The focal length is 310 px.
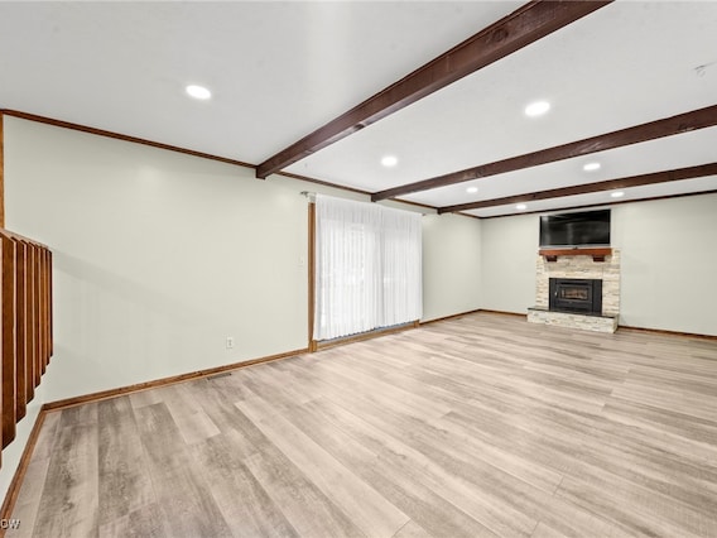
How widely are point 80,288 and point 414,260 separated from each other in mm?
4754

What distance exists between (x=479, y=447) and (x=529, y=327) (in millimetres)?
4666

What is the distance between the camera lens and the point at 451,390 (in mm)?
3067

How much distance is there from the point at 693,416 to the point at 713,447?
55 cm

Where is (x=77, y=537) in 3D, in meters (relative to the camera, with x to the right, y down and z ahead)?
(-1.34, 1.28, 1.43)

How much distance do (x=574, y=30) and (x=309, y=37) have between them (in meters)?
1.39

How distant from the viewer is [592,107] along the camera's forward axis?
243 cm

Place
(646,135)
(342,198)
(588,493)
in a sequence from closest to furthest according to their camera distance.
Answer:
(588,493) → (646,135) → (342,198)

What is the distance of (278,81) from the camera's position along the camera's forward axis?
6.73 ft

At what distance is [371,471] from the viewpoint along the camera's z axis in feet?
6.23

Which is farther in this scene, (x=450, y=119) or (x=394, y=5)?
(x=450, y=119)

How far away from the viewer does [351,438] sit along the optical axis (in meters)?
2.24

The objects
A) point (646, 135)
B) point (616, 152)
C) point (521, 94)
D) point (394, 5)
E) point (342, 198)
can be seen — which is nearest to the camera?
point (394, 5)

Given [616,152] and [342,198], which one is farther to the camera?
[342,198]

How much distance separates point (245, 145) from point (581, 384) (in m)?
4.28

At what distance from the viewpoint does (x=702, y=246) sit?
516 cm

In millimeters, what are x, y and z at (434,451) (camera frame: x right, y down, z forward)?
(520, 1252, 2102)

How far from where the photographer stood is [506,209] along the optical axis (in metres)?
6.76

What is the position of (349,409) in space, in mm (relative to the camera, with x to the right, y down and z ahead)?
(-88, 1243, 2689)

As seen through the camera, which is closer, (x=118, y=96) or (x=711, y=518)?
(x=711, y=518)

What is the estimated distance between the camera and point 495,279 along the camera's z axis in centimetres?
766

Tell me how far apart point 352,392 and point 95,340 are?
2.44m

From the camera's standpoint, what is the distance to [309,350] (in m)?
4.37
